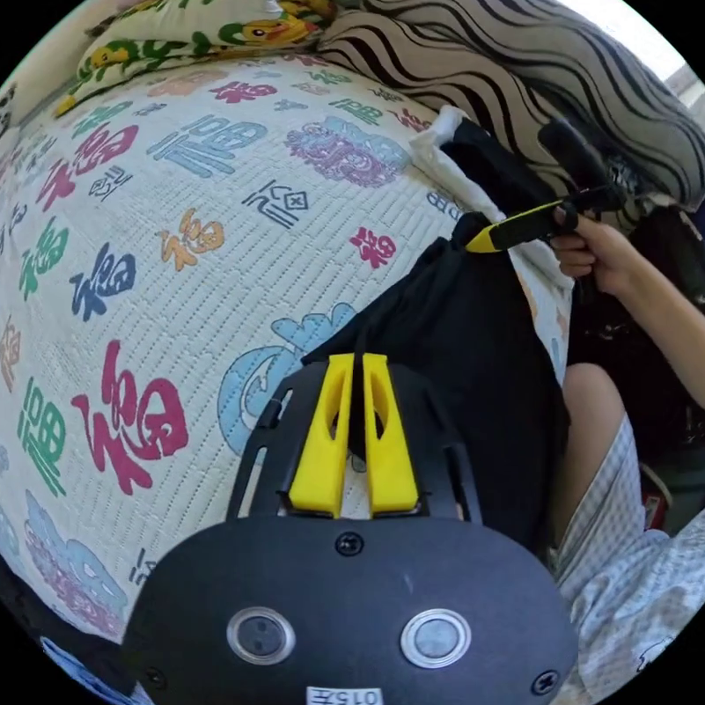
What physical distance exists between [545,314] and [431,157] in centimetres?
31.2

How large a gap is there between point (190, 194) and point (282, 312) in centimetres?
18.8

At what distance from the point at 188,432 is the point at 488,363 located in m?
0.302

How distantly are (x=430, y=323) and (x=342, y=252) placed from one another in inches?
4.60

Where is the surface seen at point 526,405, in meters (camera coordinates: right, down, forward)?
(0.220, 0.067, 0.261)

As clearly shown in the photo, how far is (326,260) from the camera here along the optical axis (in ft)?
0.784

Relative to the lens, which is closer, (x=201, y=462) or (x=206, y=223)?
(x=201, y=462)

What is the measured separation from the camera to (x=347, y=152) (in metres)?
0.290

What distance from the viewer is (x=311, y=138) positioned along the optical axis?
0.281 metres

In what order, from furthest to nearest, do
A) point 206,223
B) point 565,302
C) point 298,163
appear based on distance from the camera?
point 565,302
point 298,163
point 206,223

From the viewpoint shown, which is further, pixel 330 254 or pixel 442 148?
pixel 442 148

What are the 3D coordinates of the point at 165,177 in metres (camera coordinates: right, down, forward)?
(-0.234, -0.217, 0.207)

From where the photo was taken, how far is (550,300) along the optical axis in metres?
0.351

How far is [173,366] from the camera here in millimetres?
178

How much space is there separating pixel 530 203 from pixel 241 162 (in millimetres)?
457

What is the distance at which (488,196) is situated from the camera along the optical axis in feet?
1.074

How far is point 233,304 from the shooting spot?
20.5cm

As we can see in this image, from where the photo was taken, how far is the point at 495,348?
25.6 centimetres

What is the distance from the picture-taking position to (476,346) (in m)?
0.248

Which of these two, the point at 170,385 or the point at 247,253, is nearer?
the point at 170,385

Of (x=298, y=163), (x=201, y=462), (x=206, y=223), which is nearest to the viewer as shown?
(x=201, y=462)

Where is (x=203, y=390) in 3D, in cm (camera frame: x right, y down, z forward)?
(-12.4, 3.2, 18.3)

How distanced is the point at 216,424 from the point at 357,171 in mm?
344
